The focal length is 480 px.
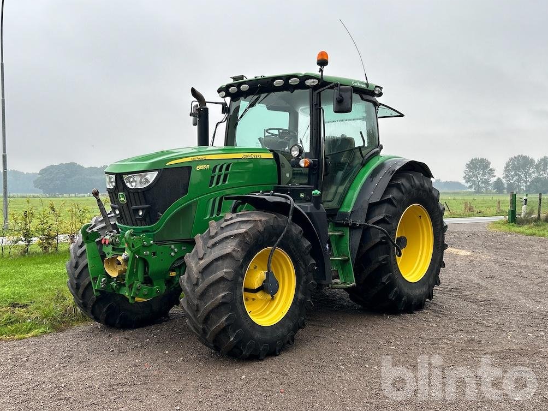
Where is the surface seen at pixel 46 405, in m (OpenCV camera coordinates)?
(-1.66, 1.46, 3.51)

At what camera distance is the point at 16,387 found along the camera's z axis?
3.85m

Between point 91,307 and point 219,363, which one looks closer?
point 219,363

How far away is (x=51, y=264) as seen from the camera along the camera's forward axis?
358 inches

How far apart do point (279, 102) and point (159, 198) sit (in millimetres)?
1868

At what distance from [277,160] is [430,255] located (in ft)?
8.49

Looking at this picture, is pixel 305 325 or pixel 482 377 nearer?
pixel 482 377

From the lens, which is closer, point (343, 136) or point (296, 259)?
point (296, 259)

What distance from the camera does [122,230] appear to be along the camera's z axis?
475 centimetres

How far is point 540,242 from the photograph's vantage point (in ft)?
42.5

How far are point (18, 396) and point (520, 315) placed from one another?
17.5 feet

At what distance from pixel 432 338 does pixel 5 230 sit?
940 cm

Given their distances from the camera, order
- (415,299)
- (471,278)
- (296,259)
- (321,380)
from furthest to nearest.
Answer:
(471,278) > (415,299) > (296,259) > (321,380)

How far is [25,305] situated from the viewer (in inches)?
241

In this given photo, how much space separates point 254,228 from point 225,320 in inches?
32.3

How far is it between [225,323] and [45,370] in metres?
1.70

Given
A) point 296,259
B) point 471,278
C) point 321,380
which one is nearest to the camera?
point 321,380

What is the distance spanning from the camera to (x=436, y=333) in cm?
502

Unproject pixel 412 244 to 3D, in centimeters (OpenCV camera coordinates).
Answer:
(187, 53, 646)

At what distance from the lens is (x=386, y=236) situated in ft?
18.0

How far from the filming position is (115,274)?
458 cm

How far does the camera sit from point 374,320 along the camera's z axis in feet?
18.1

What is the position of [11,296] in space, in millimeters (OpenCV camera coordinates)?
(-3540, 1222, 6488)
